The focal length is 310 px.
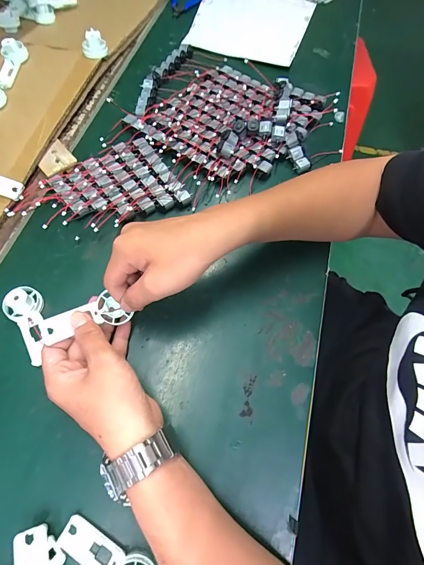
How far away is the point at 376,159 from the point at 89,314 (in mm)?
370

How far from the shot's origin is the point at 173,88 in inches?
20.94

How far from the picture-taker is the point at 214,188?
44.2cm

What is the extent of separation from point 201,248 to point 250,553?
9.50 inches

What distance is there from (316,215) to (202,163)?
0.593 feet

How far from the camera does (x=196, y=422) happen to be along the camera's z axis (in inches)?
13.02

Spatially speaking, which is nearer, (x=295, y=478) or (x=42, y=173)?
(x=295, y=478)

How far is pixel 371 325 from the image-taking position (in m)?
0.472

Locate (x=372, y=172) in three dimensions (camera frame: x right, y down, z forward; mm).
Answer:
(187, -129, 368)

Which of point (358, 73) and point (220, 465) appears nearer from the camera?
point (220, 465)

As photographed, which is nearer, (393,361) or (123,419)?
(123,419)

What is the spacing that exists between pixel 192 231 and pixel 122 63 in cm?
46.4

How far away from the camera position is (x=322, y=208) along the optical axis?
14.01 inches

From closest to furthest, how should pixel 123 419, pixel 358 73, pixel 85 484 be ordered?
pixel 123 419
pixel 85 484
pixel 358 73

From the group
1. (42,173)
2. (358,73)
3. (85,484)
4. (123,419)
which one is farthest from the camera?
(358,73)

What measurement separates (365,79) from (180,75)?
2.404ft

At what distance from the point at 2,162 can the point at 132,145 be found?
0.177 meters

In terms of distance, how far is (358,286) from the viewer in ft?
4.033

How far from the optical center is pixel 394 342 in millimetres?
339

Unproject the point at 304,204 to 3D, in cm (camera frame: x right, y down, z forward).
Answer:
(9.9, -8.4, 33.7)

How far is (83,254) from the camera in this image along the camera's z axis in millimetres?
393

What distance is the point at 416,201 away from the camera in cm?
32.1

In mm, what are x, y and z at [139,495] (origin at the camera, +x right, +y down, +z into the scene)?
(-52, 154, 231)
